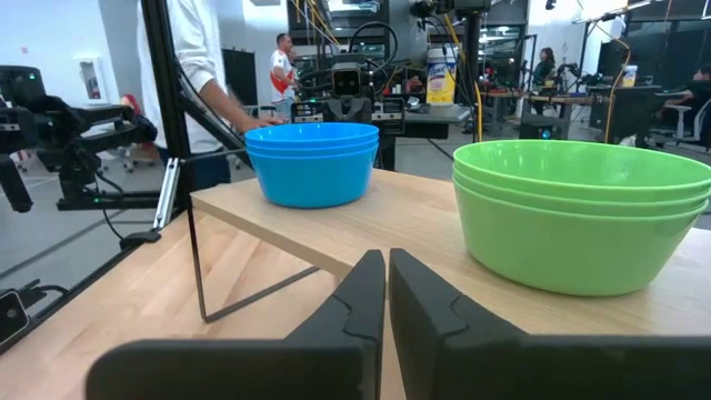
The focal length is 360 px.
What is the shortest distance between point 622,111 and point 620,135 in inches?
10.93

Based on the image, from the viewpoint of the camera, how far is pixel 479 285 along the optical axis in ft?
0.636

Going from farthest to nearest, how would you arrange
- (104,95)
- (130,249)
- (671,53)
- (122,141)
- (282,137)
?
(104,95)
(671,53)
(122,141)
(130,249)
(282,137)

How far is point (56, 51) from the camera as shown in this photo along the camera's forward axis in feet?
15.886

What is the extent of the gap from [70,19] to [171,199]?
19.295ft

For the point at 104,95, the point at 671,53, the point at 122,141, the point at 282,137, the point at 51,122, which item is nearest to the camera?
the point at 282,137

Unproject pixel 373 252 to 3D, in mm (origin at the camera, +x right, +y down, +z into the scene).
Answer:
(6, 14, 100)

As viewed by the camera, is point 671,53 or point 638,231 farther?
point 671,53

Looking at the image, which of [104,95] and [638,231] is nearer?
[638,231]

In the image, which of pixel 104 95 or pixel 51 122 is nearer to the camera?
pixel 51 122

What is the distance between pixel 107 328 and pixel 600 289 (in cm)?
45.2

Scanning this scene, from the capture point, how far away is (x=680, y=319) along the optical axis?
0.158 meters

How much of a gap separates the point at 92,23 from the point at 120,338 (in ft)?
20.211

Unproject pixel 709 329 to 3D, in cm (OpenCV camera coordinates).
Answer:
(15.1, 5.4, 15.2)

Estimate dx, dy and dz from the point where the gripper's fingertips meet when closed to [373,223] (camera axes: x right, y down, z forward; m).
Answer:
(0.005, -0.002, 0.165)

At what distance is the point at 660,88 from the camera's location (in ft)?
13.022

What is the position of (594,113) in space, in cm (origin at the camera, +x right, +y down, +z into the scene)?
(306.0, -111.6, 451.2)

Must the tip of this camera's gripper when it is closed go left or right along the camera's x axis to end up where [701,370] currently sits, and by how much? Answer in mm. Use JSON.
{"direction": "right", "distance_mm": 23}

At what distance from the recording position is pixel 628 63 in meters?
4.113

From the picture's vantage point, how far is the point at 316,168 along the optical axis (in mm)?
281

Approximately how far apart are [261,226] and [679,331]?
0.800 ft

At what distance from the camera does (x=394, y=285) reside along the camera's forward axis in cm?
8.9

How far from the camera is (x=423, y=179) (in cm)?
39.4

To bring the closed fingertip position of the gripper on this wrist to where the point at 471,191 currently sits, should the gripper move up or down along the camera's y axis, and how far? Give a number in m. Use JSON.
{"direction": "up", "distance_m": 0.024}

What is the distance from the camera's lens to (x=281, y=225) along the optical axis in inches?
10.78

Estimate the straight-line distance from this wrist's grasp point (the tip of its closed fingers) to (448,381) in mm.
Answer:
52

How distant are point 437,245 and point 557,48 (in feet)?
18.643
